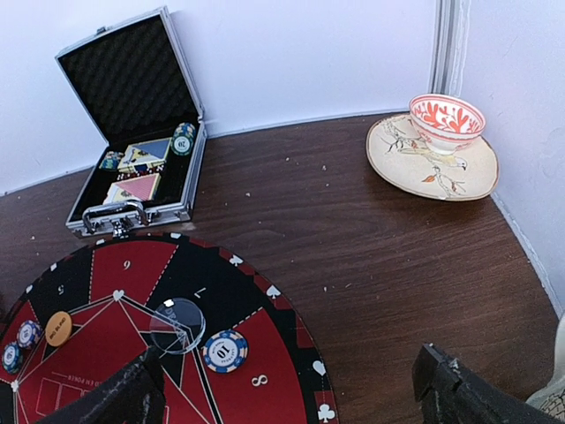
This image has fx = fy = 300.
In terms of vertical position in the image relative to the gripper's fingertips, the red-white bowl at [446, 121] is further up.
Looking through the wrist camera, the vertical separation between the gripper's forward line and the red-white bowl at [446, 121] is 5 cm up.
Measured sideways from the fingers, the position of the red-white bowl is 25 cm to the right.
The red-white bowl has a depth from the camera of 41 cm.
